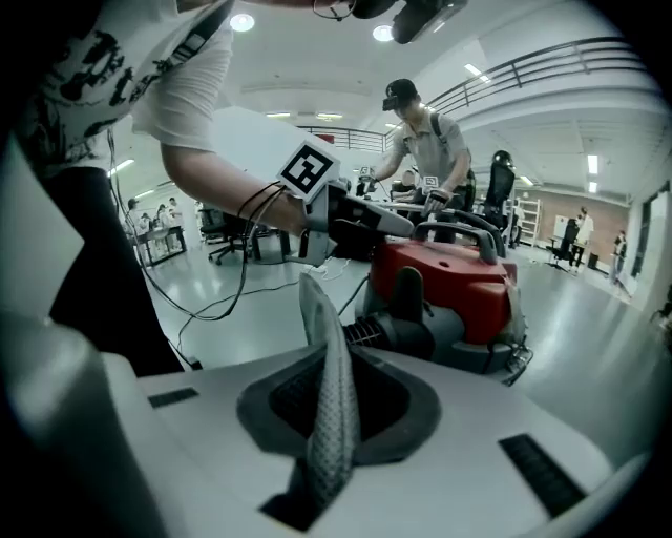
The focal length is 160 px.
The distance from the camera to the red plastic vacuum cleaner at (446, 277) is 6 inches.
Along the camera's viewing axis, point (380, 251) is 9 inches out.
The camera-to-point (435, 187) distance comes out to 25 inches.
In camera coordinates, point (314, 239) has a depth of 9 inches.
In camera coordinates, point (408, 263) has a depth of 7 inches.
